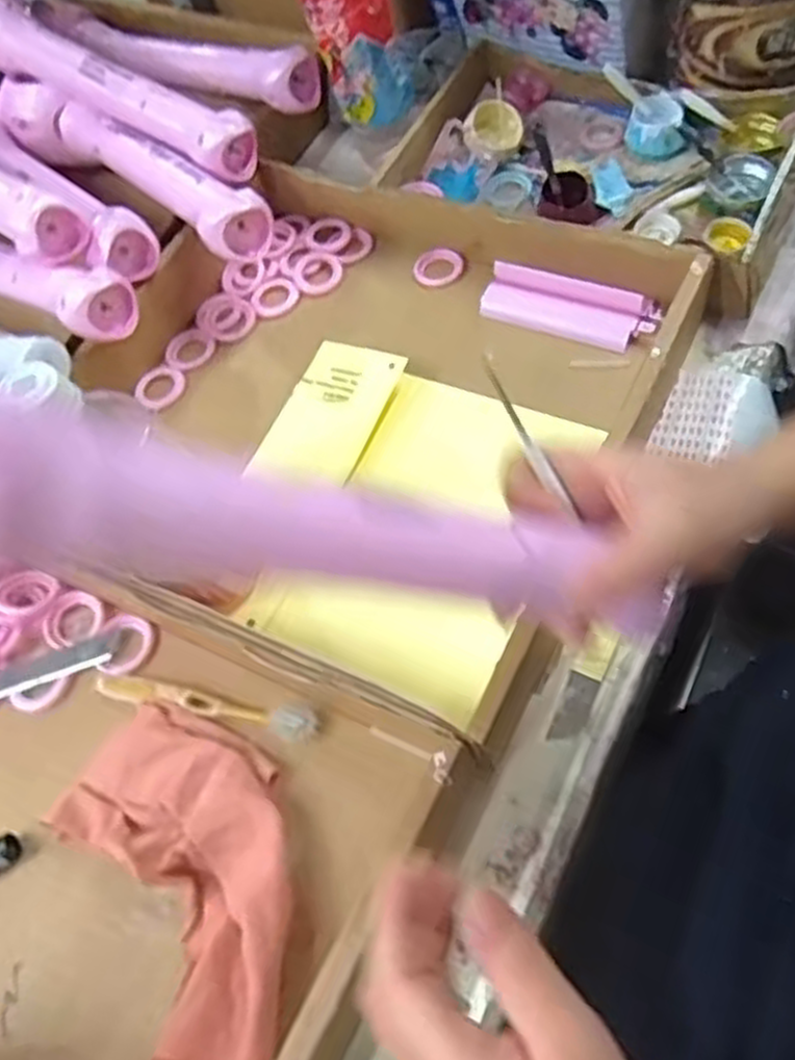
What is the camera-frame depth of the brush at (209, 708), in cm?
46.6
